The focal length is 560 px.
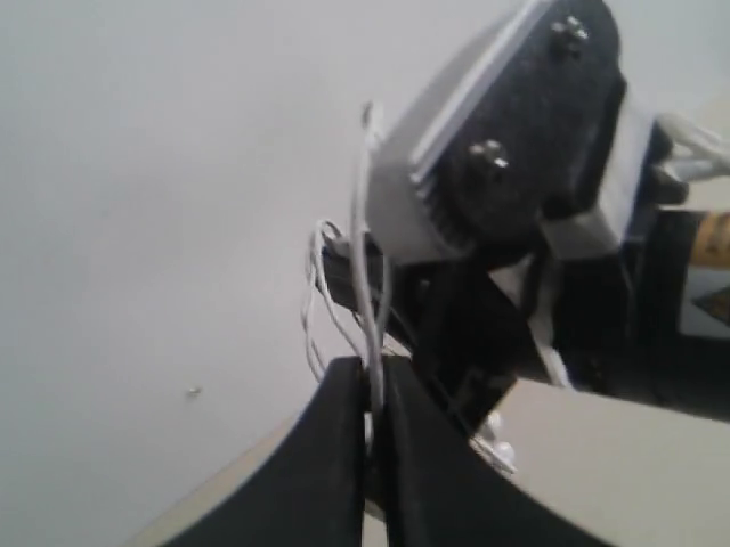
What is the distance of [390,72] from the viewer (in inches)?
24.65

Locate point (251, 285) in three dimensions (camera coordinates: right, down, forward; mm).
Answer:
(-131, 44, 660)

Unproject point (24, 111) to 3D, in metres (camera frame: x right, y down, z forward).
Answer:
(-0.304, -0.124, 0.510)

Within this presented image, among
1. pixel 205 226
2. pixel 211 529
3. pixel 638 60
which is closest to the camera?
pixel 211 529

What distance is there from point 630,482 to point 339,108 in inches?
17.82

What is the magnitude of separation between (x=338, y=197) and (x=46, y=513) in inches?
20.15

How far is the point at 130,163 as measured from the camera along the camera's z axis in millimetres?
560

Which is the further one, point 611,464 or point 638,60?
point 638,60

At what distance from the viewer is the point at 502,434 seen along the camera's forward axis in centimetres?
56.6

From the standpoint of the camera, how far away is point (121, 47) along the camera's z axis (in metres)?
0.519

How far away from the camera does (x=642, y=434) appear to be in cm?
49.7

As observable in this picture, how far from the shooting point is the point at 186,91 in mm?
554

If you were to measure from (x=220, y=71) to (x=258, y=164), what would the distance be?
10.2cm

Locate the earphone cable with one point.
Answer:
(363, 227)

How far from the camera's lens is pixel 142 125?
21.70 inches

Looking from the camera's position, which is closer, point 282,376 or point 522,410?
point 522,410

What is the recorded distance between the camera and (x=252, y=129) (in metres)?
0.592

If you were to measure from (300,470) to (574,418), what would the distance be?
0.529m
